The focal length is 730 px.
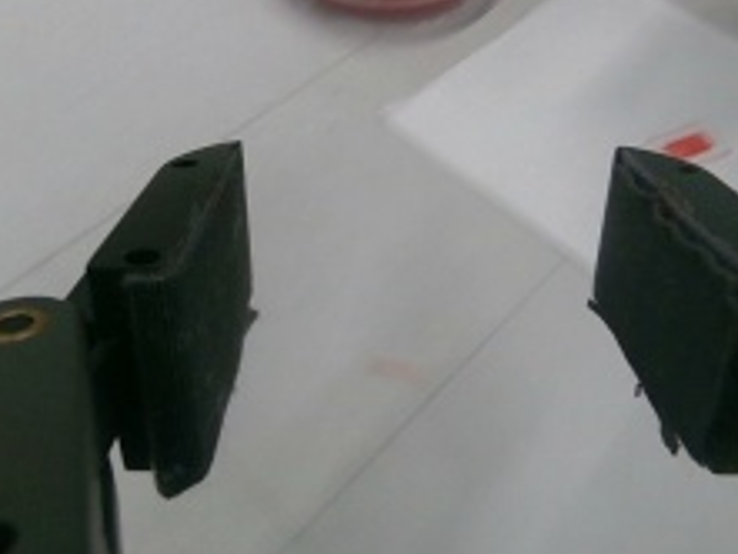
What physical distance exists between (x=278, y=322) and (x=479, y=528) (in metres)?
0.065

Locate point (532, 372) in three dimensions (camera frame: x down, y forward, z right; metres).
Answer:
(0.022, 0.168, 0.038)

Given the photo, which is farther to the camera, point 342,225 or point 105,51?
point 105,51

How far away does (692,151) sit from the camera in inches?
8.14

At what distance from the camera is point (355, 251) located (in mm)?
184

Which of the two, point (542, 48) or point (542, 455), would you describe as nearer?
point (542, 455)

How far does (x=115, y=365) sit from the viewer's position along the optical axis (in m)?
0.079

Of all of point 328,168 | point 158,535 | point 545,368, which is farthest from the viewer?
point 328,168

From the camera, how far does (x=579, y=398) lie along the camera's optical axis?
16.4 centimetres

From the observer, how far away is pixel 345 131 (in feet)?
0.675

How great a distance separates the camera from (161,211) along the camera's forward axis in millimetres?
89

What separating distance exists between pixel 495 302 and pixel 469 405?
28 mm

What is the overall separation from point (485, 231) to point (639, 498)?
74 mm

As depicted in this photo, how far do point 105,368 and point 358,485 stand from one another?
3.39 inches

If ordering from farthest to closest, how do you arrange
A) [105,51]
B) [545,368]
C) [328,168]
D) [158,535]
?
[105,51] > [328,168] > [545,368] > [158,535]

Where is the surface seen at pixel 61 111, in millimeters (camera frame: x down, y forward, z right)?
(-47, 206, -87)

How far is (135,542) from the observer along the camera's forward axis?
0.474ft

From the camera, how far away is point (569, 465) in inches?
6.15

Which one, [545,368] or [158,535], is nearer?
[158,535]

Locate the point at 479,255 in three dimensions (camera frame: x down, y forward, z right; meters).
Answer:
(-0.006, 0.185, 0.028)

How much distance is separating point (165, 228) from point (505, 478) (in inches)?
3.92

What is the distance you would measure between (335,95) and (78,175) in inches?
2.97

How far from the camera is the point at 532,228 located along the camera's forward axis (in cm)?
19.0
